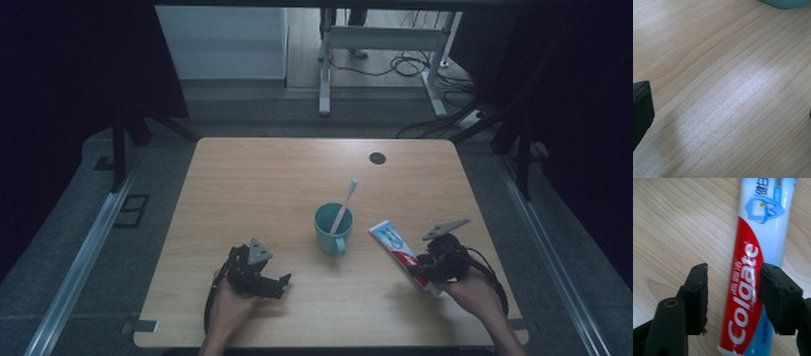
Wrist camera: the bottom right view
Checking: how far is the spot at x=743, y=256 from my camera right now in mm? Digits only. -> 123
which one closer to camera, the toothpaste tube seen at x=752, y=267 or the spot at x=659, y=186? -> toothpaste tube seen at x=752, y=267
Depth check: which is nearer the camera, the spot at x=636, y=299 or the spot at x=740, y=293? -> spot at x=740, y=293
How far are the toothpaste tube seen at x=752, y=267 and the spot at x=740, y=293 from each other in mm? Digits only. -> 20
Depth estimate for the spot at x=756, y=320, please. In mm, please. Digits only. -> 108
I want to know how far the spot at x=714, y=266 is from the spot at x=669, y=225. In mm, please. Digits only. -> 67
